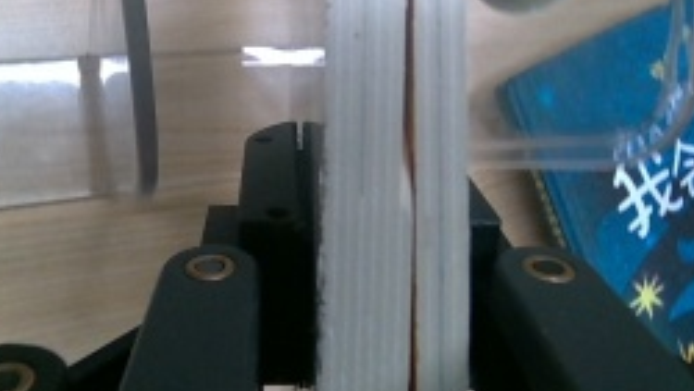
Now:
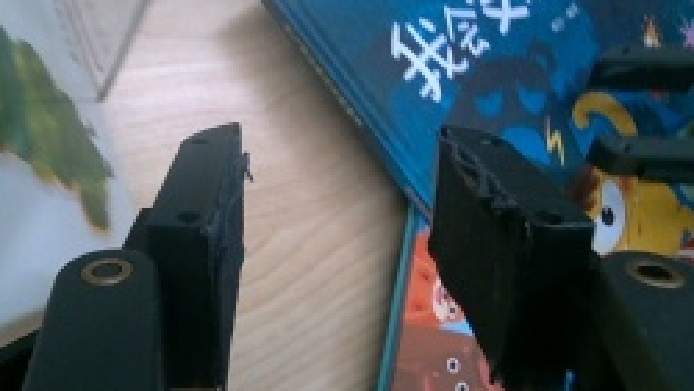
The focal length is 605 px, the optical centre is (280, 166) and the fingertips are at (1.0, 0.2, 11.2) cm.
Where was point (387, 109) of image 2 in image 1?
[593, 237]
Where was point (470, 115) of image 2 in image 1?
[669, 256]
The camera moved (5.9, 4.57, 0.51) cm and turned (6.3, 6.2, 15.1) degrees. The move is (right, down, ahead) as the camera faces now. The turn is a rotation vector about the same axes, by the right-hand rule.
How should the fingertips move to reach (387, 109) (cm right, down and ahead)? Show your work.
In image 1: (593, 237)
Lens distortion: small
Corrected for the turn = (593, 237) rotated by (-6.3, -6.2, -15.1) degrees = (533, 226)
Parallax in x = 533 - 387 = 146 px
Pixels from centre = 533 - 280 = 253 px
Depth = (focal length * move right - pixels from centre * move ahead) / parallax = (605 * 5.9 - 253 * 0.51) / 146 = (3569.5 - 129.03) / 146 = 3440.47 / 146 = 23.6 cm
Right of the camera = (x - centre x) * depth / focal length = (387 - 280) * 23.6 / 605 = 4.2 cm
Down from the camera = (y - centre y) * depth / focal length = (109 - 166) * 23.6 / 605 = -2.2 cm
Offset = (right, down, depth) - fingertips = (4.2, -2.2, 23.6) - (1.0, 0.2, 11.2) = (3.2, -2.4, 12.4) cm
Between the fingers? no
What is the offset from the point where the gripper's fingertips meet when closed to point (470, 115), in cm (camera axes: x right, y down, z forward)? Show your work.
In image 1: (669, 256)
Lens distortion: small
Corrected for the turn = (669, 256) rotated by (-6.3, -6.2, -15.1) degrees = (605, 225)
Parallax in x = 605 - 470 = 135 px
Pixels from centre = 605 - 280 = 325 px
Depth = (focal length * move right - pixels from centre * move ahead) / parallax = (605 * 5.9 - 325 * 0.51) / 135 = (3569.5 - 165.75) / 135 = 3403.75 / 135 = 25.2 cm
Right of the camera = (x - centre x) * depth / focal length = (470 - 280) * 25.2 / 605 = 7.9 cm
Down from the camera = (y - centre y) * depth / focal length = (115 - 166) * 25.2 / 605 = -2.1 cm
Offset = (right, down, depth) - fingertips = (7.9, -2.1, 25.2) - (1.0, 0.2, 11.2) = (6.9, -2.3, 14.0) cm
Between the fingers? no
